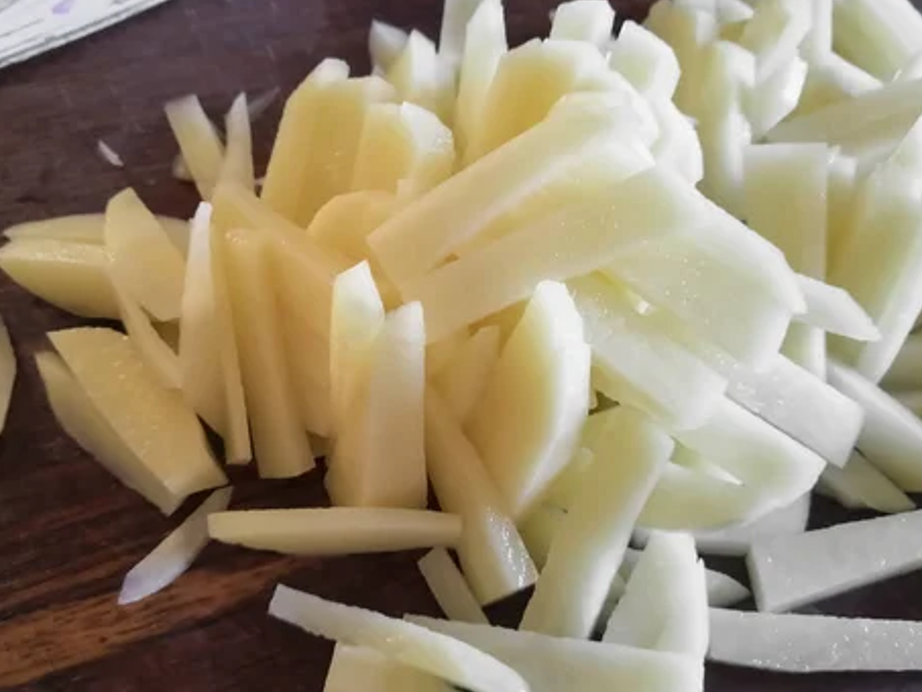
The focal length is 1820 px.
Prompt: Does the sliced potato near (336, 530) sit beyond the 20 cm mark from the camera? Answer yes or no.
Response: yes

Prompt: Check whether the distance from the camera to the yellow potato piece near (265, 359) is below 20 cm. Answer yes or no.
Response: no

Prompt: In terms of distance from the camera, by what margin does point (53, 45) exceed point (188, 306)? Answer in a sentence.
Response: Depth difference is 6.1 cm.

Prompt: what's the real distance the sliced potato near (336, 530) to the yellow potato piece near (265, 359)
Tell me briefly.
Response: Straight line: 4.0 cm.

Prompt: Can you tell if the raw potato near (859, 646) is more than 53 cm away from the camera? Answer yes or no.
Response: no

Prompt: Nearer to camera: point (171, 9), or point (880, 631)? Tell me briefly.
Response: Point (880, 631).

